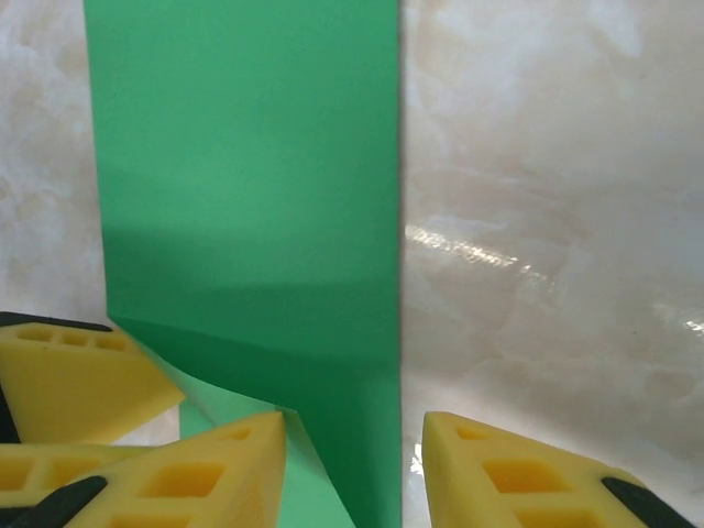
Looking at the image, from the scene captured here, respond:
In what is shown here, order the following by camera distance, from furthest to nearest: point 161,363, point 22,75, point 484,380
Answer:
point 22,75, point 161,363, point 484,380

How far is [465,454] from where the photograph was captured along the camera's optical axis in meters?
0.070

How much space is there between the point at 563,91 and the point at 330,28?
0.074 meters

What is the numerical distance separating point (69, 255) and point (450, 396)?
18.6cm

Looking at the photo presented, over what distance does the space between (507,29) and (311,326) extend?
105mm

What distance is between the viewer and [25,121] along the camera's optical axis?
0.217m

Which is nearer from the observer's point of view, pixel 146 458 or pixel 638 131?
pixel 146 458

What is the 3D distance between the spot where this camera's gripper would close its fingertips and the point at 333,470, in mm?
59

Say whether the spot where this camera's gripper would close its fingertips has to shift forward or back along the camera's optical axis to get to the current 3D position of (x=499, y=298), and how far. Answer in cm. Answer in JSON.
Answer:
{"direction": "forward", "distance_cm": 2.5}

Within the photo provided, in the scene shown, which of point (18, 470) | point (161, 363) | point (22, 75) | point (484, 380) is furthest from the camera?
point (22, 75)

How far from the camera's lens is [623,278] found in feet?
0.346

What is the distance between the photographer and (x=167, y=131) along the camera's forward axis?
6.75 inches

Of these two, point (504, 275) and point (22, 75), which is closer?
point (504, 275)

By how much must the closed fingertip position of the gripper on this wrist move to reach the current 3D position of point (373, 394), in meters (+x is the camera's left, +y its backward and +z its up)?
(-0.006, -0.042, -0.004)

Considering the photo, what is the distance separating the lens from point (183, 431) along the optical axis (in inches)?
6.83

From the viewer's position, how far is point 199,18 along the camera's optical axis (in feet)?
0.529

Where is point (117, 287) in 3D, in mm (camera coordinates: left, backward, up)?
(103, -188, -8)

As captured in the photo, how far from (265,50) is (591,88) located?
103mm

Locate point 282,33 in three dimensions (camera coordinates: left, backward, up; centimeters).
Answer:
(2.4, -14.5, 7.9)

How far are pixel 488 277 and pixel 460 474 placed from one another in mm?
66

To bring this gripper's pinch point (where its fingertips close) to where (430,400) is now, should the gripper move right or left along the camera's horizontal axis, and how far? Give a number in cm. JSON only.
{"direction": "right", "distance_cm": 2.3}

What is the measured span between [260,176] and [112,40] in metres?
0.102

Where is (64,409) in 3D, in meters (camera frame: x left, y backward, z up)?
(0.093, -0.138, -0.046)

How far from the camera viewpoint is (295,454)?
0.147m

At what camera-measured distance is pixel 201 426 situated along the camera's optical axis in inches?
6.64

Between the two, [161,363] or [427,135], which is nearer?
[427,135]

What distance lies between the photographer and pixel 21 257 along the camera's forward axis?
222 millimetres
